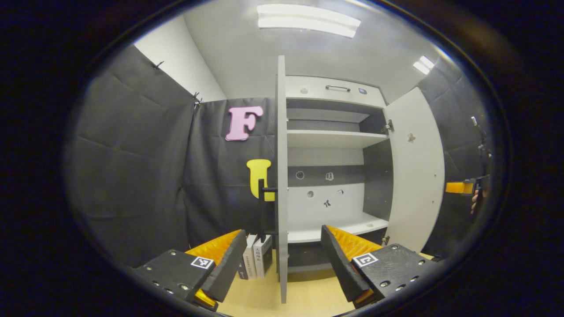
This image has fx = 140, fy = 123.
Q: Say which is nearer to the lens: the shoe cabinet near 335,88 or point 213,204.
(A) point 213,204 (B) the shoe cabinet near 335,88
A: (B)
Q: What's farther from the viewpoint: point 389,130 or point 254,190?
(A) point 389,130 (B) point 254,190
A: (B)
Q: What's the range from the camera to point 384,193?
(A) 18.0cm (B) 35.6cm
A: (B)
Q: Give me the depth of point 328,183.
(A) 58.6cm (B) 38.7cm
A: (A)
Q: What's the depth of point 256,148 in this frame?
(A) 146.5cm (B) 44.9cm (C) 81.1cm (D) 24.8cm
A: (C)
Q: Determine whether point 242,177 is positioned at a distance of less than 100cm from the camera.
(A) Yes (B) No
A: (A)
